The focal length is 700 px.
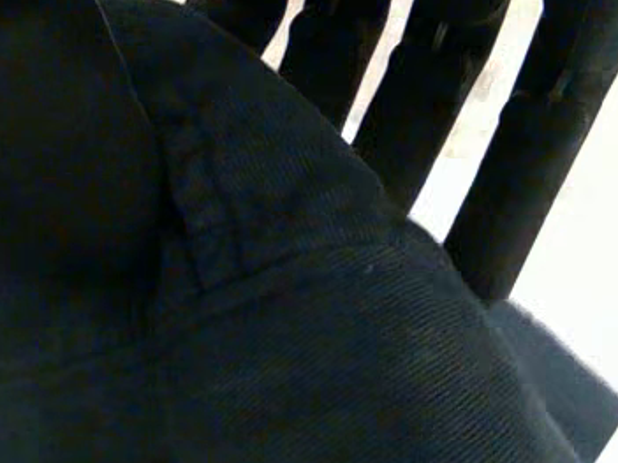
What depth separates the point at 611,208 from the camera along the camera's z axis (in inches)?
24.20

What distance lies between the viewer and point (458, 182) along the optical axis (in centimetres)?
56.7

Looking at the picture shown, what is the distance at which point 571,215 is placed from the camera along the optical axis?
0.600 metres

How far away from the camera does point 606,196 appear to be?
0.614 m

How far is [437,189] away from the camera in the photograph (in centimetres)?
51.0

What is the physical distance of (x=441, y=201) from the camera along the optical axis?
0.478m
